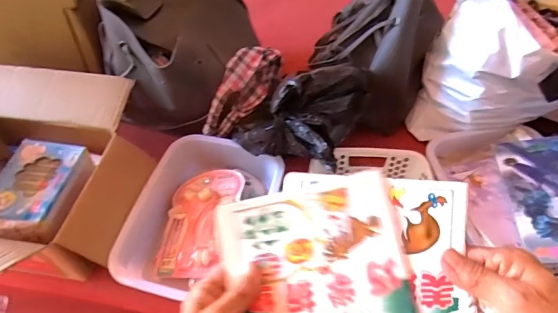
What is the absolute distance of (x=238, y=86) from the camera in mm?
734

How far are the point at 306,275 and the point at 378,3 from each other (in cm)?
65.7

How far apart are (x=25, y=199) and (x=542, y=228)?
758 mm

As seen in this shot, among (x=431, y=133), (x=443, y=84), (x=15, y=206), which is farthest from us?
(x=431, y=133)

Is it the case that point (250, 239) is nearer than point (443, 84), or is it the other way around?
point (250, 239)

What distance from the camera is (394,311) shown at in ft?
0.980

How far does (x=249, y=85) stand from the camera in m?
0.778

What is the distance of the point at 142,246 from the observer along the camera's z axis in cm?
65.8

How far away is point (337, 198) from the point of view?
1.088 ft

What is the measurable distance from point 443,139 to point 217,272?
534mm

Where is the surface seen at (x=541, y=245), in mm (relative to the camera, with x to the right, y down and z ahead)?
(365, 124, 566)

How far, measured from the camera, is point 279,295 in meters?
0.325

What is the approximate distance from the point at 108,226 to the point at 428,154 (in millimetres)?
547

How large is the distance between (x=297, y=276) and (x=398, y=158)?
41.8 cm

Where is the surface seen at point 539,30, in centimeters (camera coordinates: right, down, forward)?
(40.8, -19.6, 65.3)

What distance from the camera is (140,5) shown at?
79.6 cm

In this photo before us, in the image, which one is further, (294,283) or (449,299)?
(294,283)

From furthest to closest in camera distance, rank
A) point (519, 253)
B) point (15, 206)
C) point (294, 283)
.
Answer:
1. point (15, 206)
2. point (294, 283)
3. point (519, 253)

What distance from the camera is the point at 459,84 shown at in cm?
72.0

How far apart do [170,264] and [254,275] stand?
1.162 ft

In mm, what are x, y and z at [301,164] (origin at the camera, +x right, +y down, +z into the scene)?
(37, 14, 682)

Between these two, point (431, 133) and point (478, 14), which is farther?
point (431, 133)

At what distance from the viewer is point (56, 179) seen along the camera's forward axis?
0.614 meters
